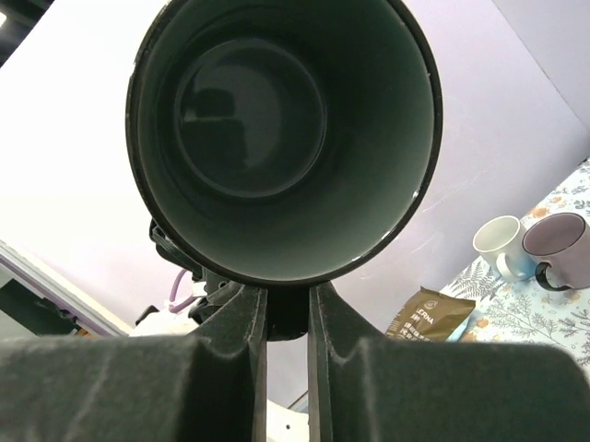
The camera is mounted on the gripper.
Question: What is the position of the handle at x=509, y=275 in centimetres, measured from the camera along the axes x right, y down, z forward?
Answer: (35.5, 8.4, 59.5)

Question: Give the mug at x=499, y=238's coordinates in the camera frame, in centimetres, with axes x right, y down, z forward.
Answer: (37.7, 2.6, 66.5)

